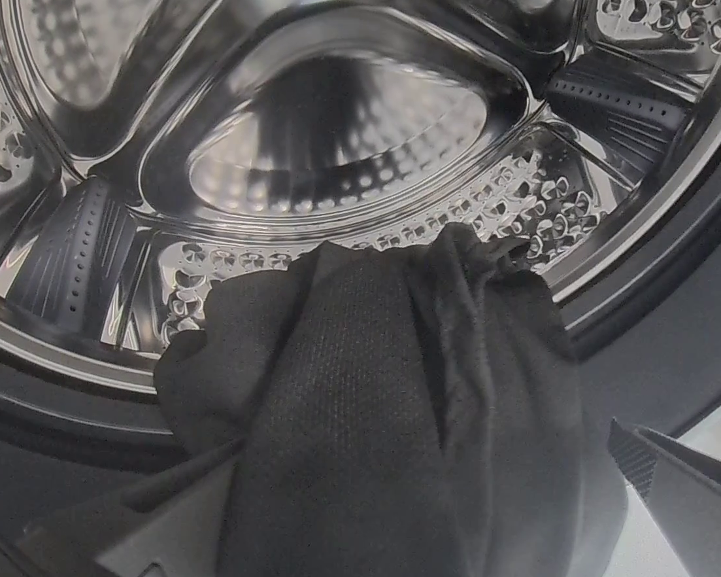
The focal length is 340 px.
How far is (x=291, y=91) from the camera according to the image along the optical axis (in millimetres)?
247

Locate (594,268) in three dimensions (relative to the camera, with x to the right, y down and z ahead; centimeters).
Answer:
(10.2, -0.7, 12.6)

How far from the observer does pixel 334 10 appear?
0.652 feet

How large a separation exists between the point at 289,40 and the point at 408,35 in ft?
0.300

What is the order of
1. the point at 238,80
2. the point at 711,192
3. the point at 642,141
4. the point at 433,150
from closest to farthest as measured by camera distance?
the point at 711,192 < the point at 642,141 < the point at 238,80 < the point at 433,150

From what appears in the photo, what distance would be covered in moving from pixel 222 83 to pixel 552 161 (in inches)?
11.27

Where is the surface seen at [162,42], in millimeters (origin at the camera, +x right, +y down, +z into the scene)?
(-151, -167, 196)

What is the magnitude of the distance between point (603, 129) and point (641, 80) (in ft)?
0.164

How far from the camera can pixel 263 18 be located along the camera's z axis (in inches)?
7.69

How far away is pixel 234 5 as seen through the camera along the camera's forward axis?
0.185 m

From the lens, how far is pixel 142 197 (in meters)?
0.281

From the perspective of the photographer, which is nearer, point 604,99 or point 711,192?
point 711,192

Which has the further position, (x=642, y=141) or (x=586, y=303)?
(x=642, y=141)

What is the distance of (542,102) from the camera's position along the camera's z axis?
0.910 feet

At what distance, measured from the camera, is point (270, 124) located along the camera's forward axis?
0.876ft

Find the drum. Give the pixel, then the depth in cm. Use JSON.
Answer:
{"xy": [337, 19], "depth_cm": 20.5}

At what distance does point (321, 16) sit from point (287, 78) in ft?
0.175

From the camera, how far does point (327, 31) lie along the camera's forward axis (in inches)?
8.29
